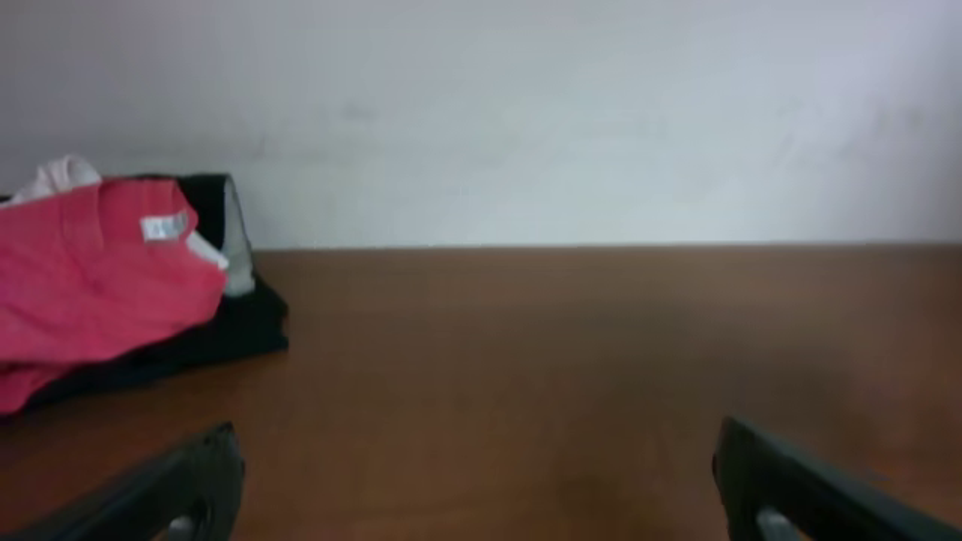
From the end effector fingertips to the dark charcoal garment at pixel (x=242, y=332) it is 386 mm.
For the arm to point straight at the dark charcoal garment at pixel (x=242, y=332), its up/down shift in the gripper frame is 160 mm down.
